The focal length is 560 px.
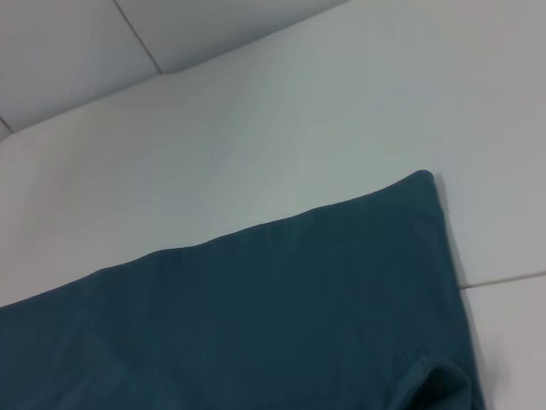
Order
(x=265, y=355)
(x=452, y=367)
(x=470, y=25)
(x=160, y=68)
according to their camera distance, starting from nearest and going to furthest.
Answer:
1. (x=452, y=367)
2. (x=265, y=355)
3. (x=470, y=25)
4. (x=160, y=68)

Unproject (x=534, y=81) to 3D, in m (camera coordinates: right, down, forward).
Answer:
(0.238, -0.112, 0.512)

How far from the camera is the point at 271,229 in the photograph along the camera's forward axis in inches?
20.73

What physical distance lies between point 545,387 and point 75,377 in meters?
0.379

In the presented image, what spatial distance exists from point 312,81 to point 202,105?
187 mm

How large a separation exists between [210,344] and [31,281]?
0.315 metres

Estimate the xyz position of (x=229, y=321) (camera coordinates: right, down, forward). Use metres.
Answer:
(-0.036, 0.096, 0.462)

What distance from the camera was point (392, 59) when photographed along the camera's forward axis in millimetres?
661

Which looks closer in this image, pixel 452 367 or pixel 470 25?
pixel 452 367

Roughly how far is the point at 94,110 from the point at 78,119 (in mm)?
33

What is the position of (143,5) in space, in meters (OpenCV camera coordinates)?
(-0.210, -0.324, 0.909)

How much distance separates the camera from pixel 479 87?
1.782 ft

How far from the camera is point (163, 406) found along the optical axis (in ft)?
1.406

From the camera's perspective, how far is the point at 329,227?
0.490 meters

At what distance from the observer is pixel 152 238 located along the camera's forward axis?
0.613m

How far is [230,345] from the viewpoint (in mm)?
442

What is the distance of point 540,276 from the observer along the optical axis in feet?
1.196

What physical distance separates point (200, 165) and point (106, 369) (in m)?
0.280

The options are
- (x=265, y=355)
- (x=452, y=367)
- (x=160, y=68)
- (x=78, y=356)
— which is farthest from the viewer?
(x=160, y=68)

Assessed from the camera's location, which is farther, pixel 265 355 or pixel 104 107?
pixel 104 107

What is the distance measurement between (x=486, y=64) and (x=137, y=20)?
1.949 ft

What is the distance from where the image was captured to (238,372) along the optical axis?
0.418 meters

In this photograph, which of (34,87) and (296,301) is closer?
(296,301)
